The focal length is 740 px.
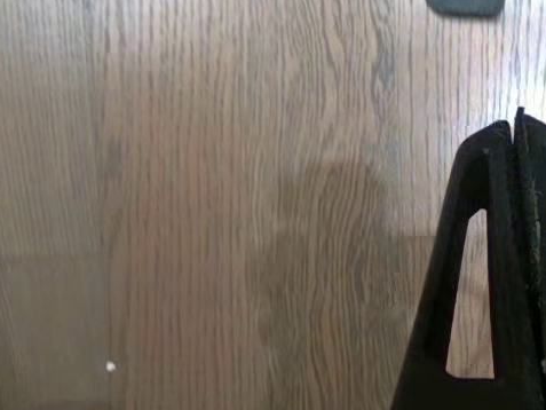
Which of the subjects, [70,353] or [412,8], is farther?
[70,353]

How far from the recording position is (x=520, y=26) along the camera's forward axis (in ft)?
1.85

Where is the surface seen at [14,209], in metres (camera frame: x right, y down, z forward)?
(-0.208, 0.002, 0.687)

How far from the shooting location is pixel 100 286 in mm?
670

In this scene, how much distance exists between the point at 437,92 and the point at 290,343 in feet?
0.78

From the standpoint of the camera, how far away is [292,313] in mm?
626

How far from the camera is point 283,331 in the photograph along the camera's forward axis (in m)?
0.63

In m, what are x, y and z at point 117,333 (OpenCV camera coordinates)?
(-0.123, 0.106, 0.668)

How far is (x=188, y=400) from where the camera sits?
0.65m

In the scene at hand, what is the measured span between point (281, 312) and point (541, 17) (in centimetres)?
32.2

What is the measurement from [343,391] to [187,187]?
212 millimetres

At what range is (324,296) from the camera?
0.62 meters

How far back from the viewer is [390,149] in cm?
59.6

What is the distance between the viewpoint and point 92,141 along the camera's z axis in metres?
0.66

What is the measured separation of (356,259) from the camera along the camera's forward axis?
0.61 meters

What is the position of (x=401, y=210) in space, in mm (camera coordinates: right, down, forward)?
(104, 4, 596)

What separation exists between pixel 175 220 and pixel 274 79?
0.466ft

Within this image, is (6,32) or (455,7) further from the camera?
(6,32)

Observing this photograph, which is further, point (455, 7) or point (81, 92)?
point (81, 92)

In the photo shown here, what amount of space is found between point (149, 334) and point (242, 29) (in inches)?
10.42

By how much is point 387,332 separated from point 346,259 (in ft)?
0.23
